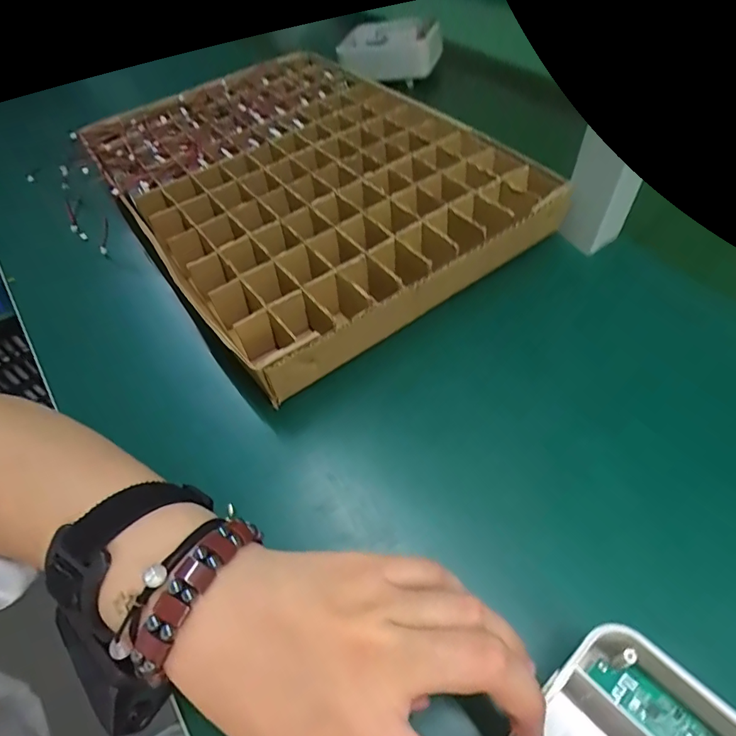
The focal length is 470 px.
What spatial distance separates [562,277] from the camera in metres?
0.39

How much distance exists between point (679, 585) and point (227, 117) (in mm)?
613

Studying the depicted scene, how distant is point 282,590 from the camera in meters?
0.18

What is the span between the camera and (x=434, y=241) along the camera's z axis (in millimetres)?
376

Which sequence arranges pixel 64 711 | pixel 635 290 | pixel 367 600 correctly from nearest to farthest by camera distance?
pixel 367 600 < pixel 64 711 < pixel 635 290

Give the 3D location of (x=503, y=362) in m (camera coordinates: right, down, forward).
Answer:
(0.118, -0.005, 0.407)

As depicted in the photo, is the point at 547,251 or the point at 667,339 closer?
the point at 547,251

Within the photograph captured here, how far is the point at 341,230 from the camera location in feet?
1.16

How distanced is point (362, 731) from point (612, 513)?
368 mm

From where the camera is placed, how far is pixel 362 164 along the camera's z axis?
425 millimetres

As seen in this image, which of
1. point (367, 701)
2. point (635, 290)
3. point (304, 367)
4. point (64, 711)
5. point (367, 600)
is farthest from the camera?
point (635, 290)

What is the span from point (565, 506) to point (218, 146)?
1.542 feet

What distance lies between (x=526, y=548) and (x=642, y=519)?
0.11 metres

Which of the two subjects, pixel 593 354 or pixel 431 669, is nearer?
pixel 431 669

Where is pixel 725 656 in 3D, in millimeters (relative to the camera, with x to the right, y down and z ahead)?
(299, 241, 390)

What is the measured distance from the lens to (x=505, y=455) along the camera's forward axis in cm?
44.0

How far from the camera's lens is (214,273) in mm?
371

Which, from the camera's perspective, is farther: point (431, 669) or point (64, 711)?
point (64, 711)

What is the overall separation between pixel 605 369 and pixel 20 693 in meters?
0.48

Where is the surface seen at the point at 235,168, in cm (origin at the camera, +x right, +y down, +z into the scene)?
(-12.2, -18.3, 42.9)

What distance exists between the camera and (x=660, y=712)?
19.2 cm

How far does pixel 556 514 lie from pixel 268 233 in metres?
0.36

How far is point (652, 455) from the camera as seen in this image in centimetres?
43.8
